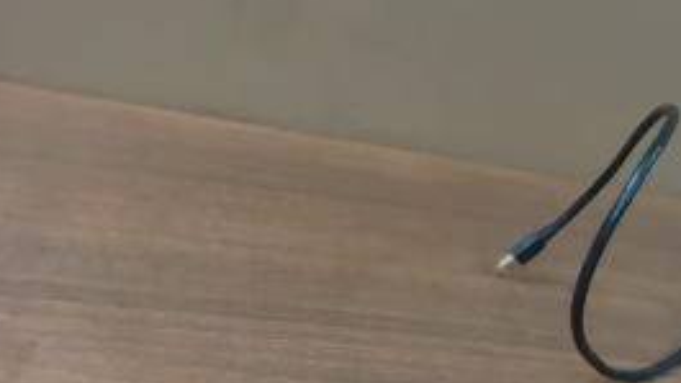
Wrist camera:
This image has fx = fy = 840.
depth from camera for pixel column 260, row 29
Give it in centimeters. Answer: Around 59.8 cm
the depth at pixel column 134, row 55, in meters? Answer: Around 0.605 m
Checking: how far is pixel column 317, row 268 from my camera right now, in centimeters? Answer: Around 46.5 cm
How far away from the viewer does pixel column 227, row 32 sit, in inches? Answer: Around 23.6 in
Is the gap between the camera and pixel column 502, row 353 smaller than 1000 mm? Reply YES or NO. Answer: YES
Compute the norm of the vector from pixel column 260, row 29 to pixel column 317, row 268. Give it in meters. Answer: Around 0.210 m
